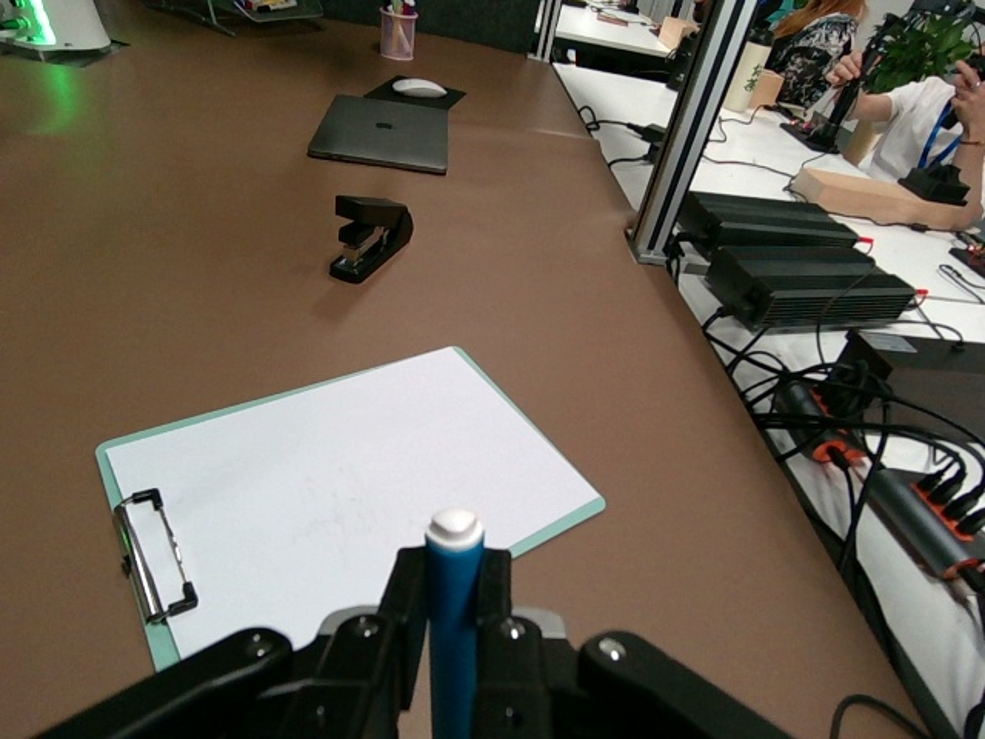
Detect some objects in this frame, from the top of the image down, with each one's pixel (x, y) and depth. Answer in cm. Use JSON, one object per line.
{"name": "pink pen holder", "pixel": [397, 30], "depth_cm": 141.7}
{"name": "white computer mouse", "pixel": [424, 88], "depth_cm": 122.8}
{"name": "brown cardboard box", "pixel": [767, 88], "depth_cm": 175.0}
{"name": "black mouse pad", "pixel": [385, 91], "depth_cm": 121.9}
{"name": "dark gray laptop", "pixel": [359, 130], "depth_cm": 98.7}
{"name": "brown cardboard box", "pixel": [861, 196], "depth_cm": 112.0}
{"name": "black stapler", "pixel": [376, 230], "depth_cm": 65.8}
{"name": "green clipboard", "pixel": [447, 381], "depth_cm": 54.3}

